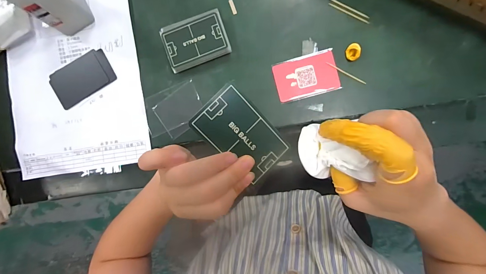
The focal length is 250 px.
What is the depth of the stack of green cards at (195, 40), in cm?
35.4
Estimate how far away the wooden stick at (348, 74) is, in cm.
34.6
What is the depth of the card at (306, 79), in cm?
35.1
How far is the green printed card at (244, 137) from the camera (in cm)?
22.1
